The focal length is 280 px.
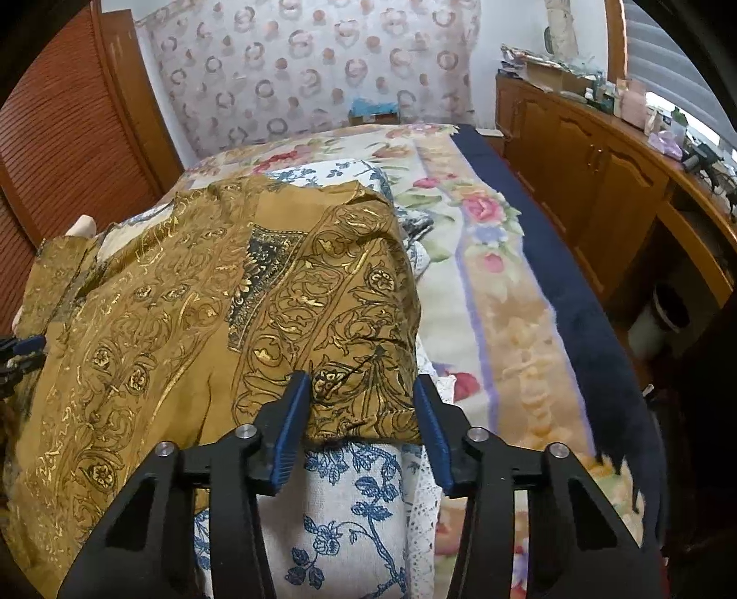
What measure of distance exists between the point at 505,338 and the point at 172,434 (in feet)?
1.459

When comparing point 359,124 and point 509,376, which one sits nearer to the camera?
point 509,376

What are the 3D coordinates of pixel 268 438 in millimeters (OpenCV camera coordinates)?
(-28, 39, 75)

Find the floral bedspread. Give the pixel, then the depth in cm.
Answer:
(484,258), 52.8 cm

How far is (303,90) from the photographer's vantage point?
4.857 feet

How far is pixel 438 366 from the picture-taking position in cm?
40.1

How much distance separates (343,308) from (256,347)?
0.159ft

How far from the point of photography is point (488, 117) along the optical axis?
1.544m

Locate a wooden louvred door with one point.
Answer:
(69, 138)

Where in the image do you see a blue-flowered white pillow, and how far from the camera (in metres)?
[350,507], 0.089 metres

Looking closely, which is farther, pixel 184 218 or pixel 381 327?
pixel 184 218

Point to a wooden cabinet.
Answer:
(599,184)

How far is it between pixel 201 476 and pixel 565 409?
0.443 m

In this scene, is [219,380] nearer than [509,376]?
Yes

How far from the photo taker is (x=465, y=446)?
71mm

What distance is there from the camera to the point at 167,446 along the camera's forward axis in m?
0.063

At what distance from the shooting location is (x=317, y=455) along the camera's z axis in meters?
0.104

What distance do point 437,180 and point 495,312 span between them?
48.5cm

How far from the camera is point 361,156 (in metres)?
0.931

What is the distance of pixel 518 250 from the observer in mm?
534

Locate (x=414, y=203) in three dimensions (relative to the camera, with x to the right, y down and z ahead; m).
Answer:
(0.134, -0.259, 0.676)
